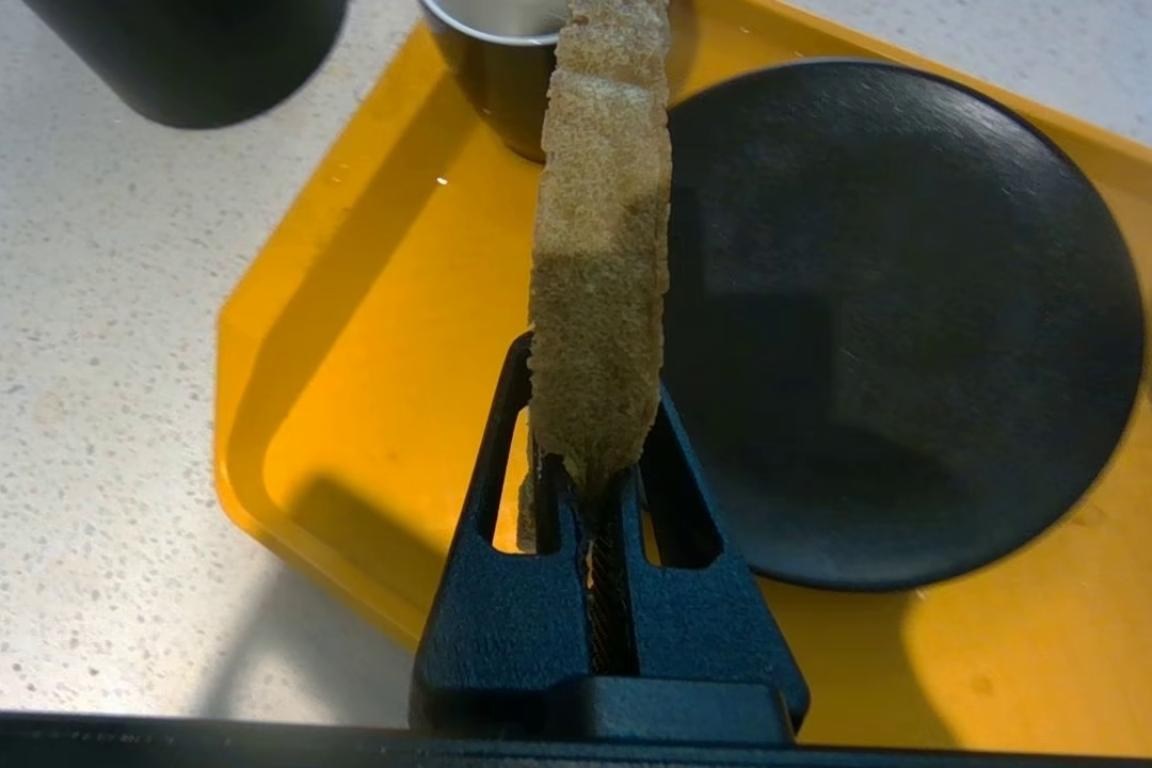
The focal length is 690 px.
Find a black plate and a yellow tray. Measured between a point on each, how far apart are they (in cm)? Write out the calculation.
Black plate: pixel (906, 337), depth ≈ 25.2 cm
Yellow tray: pixel (1024, 657), depth ≈ 23.7 cm
Difference across the image ≈ 11.7 cm
Depth difference = 25.2 − 23.7 = 1.5 cm
Total distance = √(difference across the image² + depth difference²) = √(11.7² + 1.5²) = 11.8 cm
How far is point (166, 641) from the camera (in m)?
0.283
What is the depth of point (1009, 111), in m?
0.250
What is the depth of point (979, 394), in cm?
24.4
